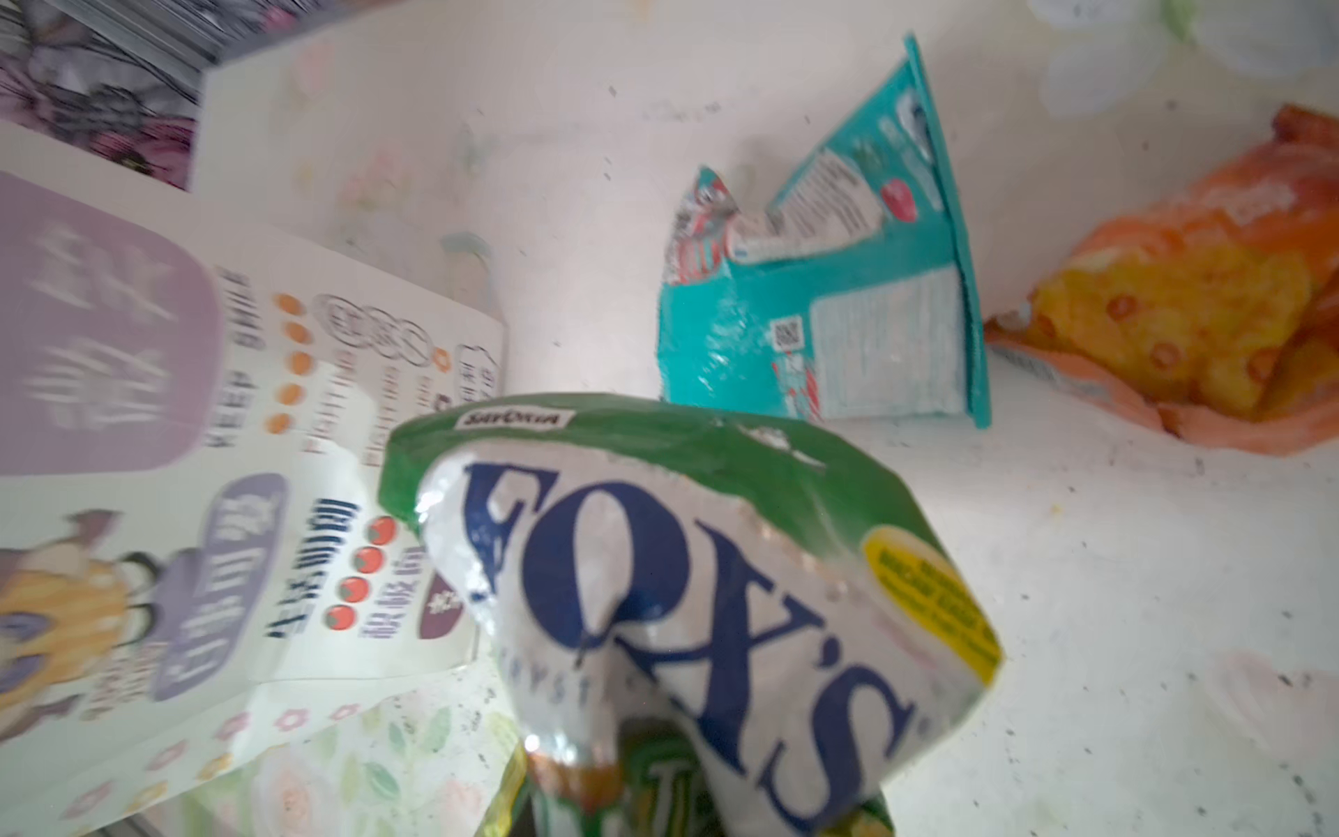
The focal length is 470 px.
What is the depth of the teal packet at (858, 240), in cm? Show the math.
Physical size: about 11.3 cm
Opposite edges: (666, 261), (965, 229)
Apparent size = sqrt((965 - 666)^2 + (261 - 229)^2) = 301 px
Depth = focal length * physical size / apparent size = 470 * 11.3 / 301 = 17.6 cm
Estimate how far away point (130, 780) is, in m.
0.17
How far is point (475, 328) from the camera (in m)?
0.28
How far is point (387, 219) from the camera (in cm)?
36.4
